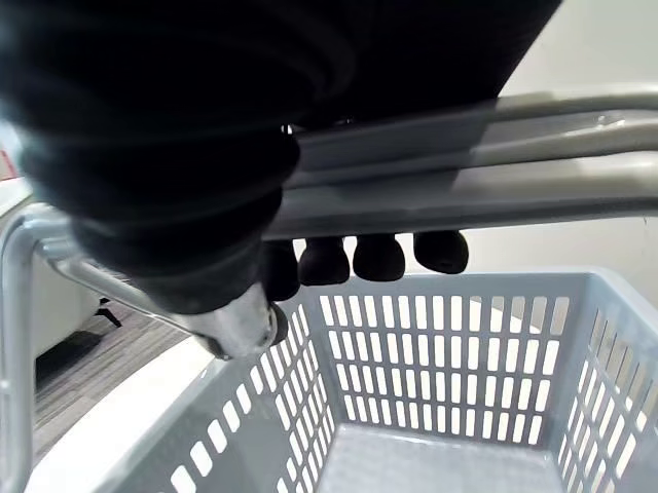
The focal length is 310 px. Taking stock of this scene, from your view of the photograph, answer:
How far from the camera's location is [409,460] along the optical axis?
307mm

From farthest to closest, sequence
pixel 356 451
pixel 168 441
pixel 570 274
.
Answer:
pixel 356 451, pixel 570 274, pixel 168 441

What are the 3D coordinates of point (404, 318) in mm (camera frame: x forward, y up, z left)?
(289, -56, -76)

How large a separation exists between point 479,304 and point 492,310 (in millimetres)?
12

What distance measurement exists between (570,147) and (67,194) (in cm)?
9.6

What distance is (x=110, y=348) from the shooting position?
3.999 feet

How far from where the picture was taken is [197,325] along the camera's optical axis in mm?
80

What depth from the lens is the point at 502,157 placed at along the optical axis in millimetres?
71

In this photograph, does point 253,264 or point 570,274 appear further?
point 570,274

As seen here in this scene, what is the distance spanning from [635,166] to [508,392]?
28.4 centimetres

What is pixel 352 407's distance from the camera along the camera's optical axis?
0.339 metres

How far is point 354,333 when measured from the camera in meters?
0.311

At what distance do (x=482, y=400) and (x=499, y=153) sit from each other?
29.4 centimetres

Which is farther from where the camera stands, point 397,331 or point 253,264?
point 397,331

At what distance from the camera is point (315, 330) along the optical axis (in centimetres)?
31.1

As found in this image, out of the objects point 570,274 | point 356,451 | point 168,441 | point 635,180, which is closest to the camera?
point 635,180

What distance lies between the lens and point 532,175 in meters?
0.070

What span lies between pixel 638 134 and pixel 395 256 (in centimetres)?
7.7

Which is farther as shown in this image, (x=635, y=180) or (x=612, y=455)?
(x=612, y=455)

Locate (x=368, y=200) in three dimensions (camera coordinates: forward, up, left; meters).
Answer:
(0.076, 0.014, -0.011)

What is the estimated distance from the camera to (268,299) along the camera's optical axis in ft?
0.346

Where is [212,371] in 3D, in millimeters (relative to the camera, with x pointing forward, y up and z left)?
(200, -72, 70)

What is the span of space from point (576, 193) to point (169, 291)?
0.295 feet
